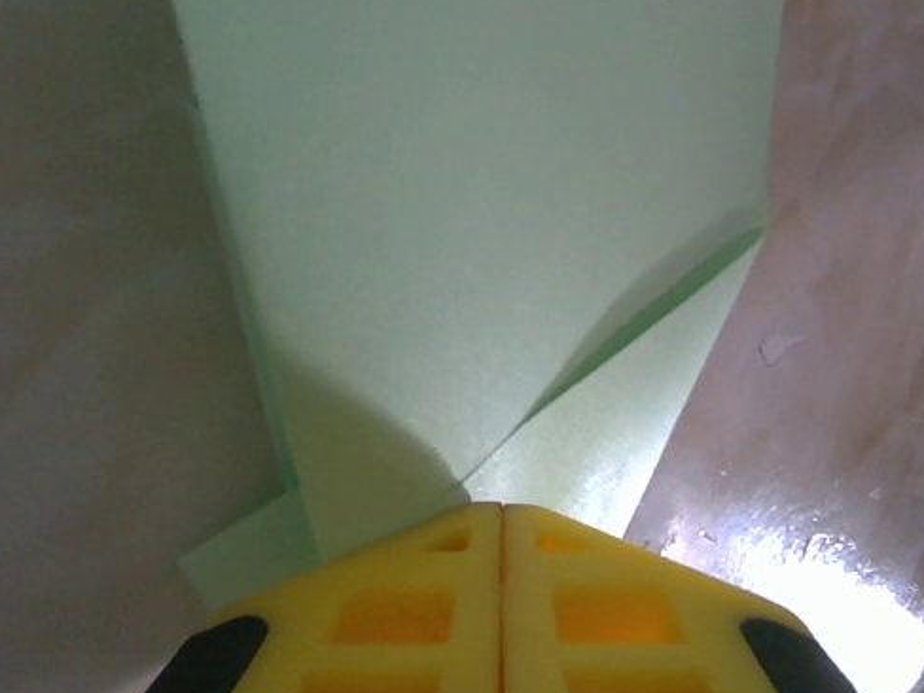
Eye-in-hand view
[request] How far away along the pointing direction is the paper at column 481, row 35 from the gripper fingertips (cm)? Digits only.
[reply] 2.1
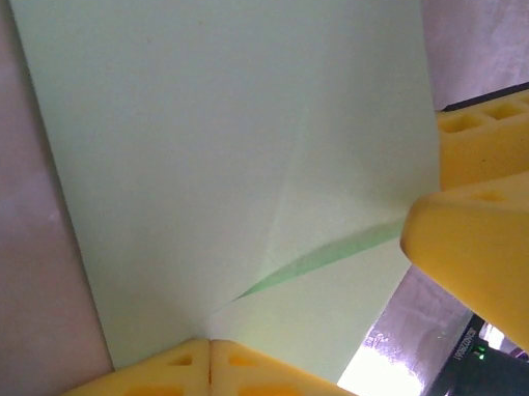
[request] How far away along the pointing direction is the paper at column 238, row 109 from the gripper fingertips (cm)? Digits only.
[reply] 1.2
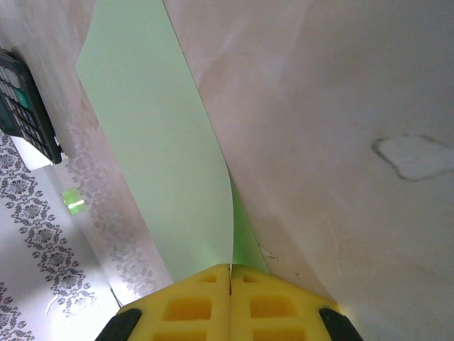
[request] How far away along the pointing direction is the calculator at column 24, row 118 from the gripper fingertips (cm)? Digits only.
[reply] 25.0
